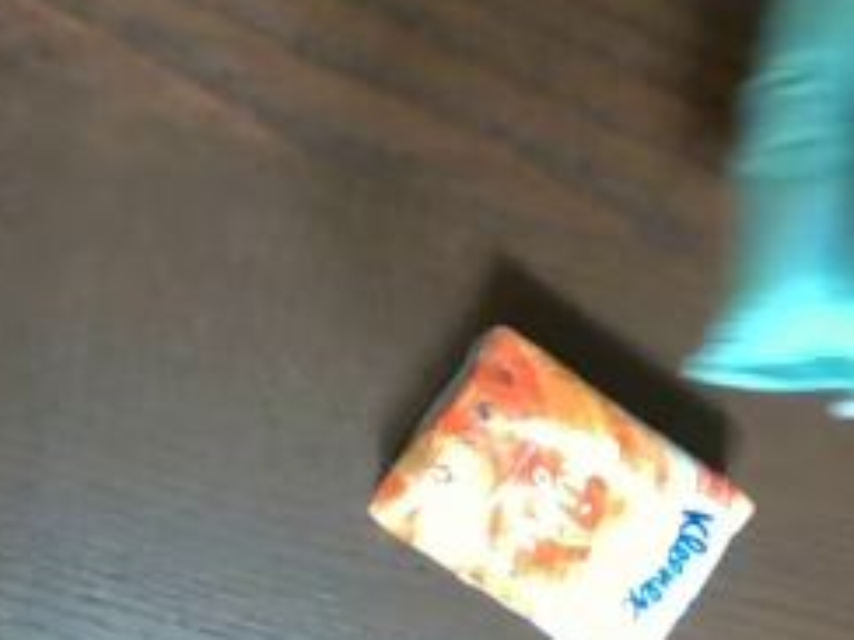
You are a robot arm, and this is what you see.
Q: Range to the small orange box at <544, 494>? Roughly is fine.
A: 0.26 m.
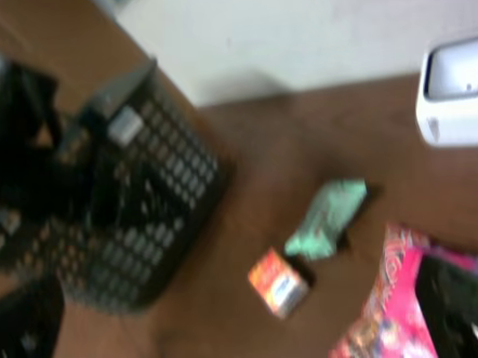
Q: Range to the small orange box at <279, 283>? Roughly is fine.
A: 0.44 m.
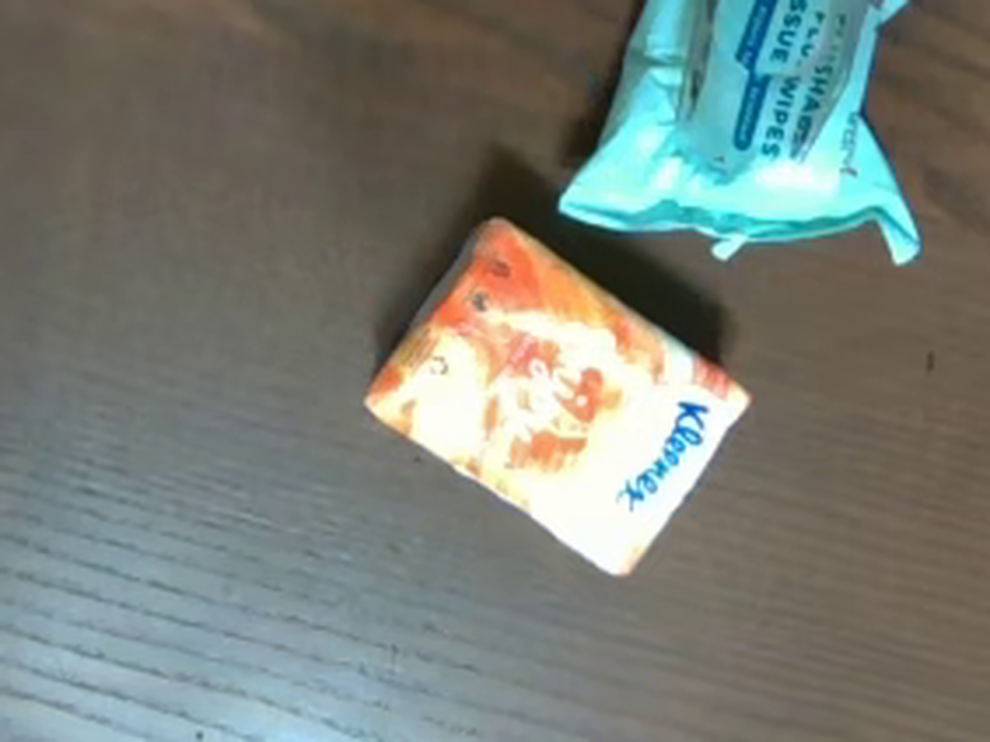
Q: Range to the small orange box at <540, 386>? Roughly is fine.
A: 0.26 m.
